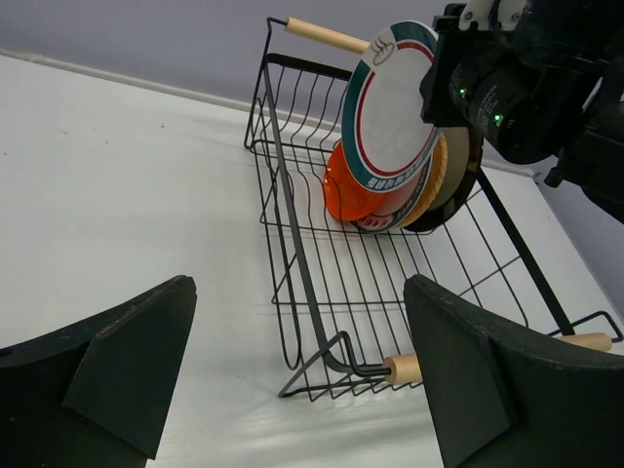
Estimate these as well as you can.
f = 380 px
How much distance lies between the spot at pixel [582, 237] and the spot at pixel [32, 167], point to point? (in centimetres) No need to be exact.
103
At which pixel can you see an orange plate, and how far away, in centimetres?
[349, 190], 57 centimeters
